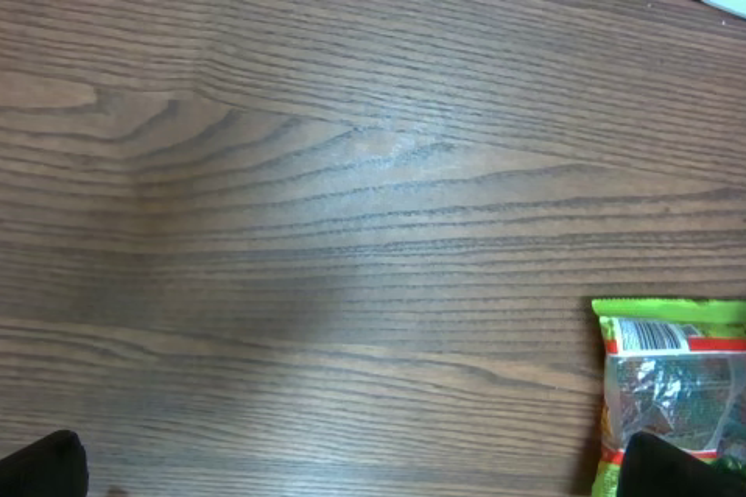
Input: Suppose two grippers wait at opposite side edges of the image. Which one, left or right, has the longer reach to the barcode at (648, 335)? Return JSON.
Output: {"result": "left"}
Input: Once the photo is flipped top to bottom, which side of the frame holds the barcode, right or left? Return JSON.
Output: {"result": "right"}
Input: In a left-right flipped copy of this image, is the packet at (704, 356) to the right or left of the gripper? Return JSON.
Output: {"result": "left"}
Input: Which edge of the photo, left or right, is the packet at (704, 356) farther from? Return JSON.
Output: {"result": "left"}
